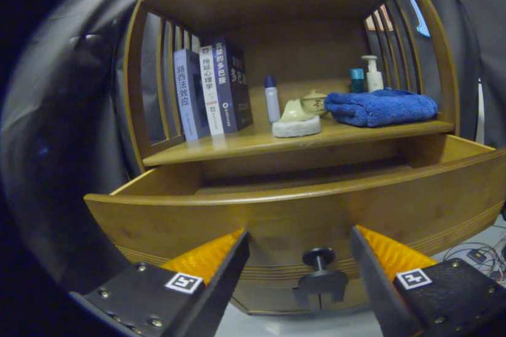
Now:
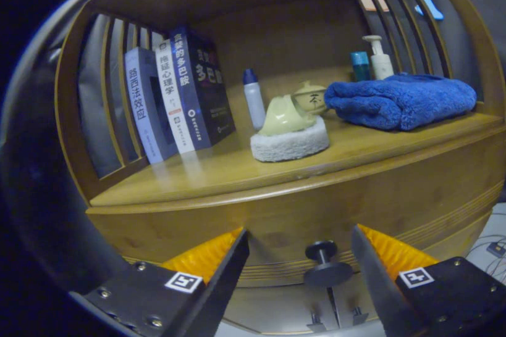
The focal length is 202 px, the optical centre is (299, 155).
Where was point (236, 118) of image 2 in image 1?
[255, 112]
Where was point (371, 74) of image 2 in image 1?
[365, 87]
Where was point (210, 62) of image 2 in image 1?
[240, 67]
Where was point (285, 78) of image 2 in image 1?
[298, 85]
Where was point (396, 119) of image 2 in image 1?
[363, 119]
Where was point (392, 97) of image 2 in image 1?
[362, 105]
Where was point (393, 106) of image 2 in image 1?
[363, 111]
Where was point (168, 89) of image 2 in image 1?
[208, 85]
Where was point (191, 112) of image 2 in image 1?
[225, 104]
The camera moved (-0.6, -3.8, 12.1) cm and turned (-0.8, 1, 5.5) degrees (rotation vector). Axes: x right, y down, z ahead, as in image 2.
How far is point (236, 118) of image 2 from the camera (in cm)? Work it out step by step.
In image 1: (255, 112)
Lens distortion: too large to triangulate
Estimated depth ≈ 46.5 cm
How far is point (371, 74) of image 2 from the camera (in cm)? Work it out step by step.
In image 1: (365, 87)
Lens distortion: too large to triangulate
Estimated depth ≈ 38.8 cm
